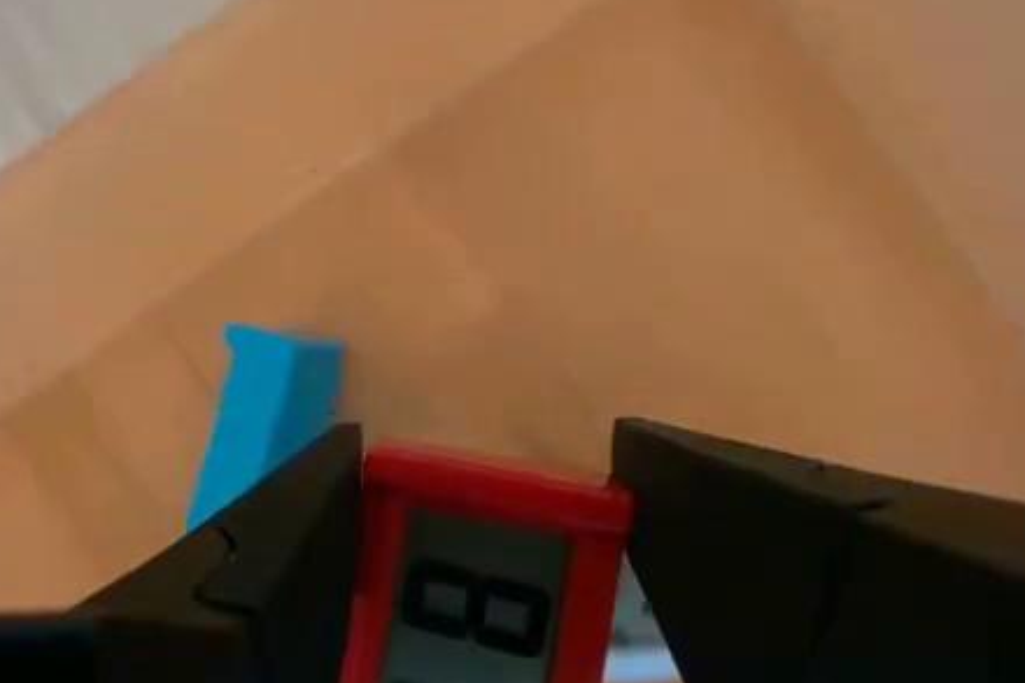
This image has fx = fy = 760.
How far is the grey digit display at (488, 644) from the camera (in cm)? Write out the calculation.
Physical span: about 1.9 cm
Edges: (391, 628), (550, 655)
Span in pixels = sqrt((550 - 391)^2 + (655 - 628)^2) = 161 px
Distance from the camera = focal length * physical span / span in pixels = 760 * 1.9 / 161 = 9.0 cm
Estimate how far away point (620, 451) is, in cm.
10.1
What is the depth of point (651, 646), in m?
0.165
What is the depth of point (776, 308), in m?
0.165
